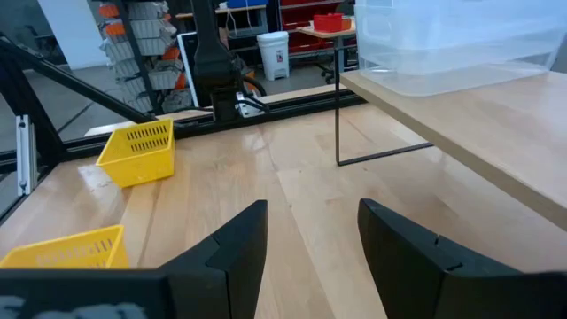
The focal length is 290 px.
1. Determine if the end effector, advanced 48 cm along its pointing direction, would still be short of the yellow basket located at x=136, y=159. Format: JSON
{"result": false}
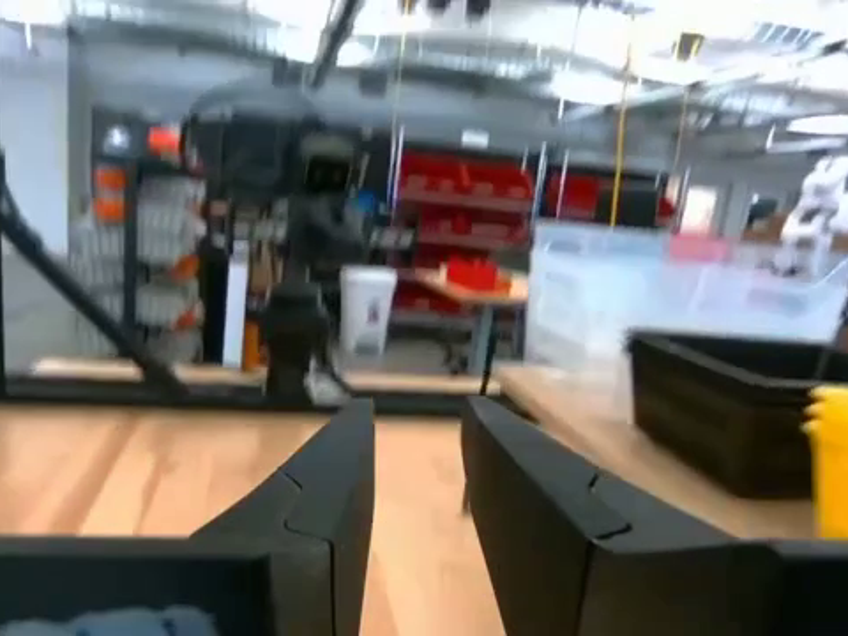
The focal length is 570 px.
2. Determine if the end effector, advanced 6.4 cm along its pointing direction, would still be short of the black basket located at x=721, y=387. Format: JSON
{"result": true}
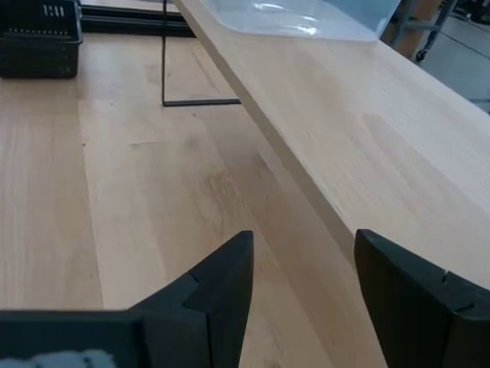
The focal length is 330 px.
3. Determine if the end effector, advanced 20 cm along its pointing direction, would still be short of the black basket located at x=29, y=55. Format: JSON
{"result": true}
